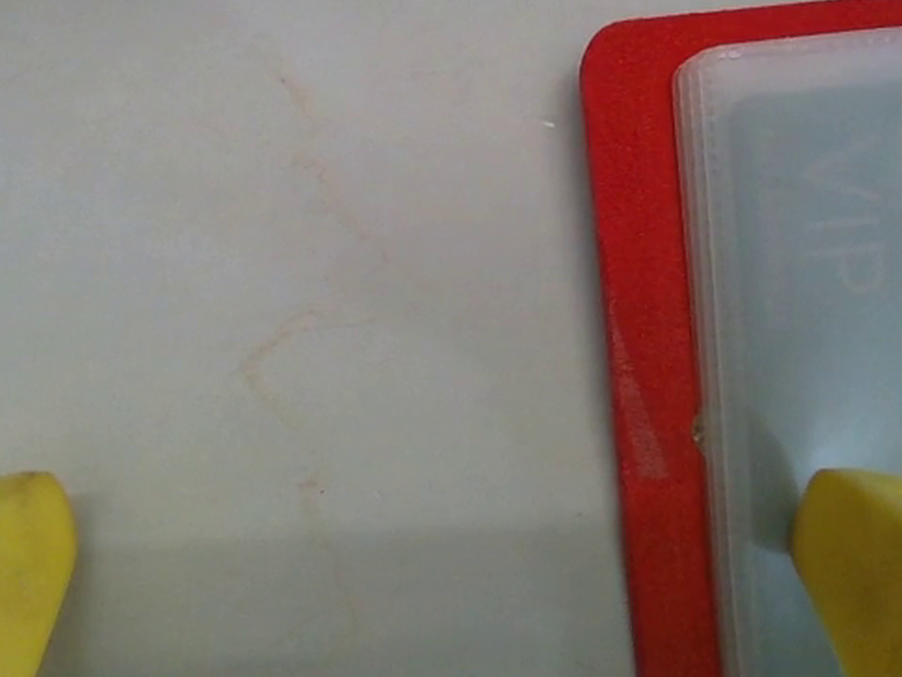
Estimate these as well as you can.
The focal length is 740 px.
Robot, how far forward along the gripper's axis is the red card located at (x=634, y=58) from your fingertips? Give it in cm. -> About 2.7 cm
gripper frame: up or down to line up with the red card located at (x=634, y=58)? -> Up
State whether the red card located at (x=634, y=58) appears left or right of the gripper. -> Right
